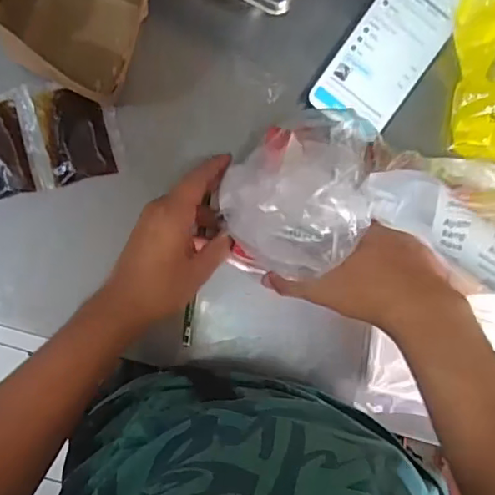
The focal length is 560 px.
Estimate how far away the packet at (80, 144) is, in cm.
48.3
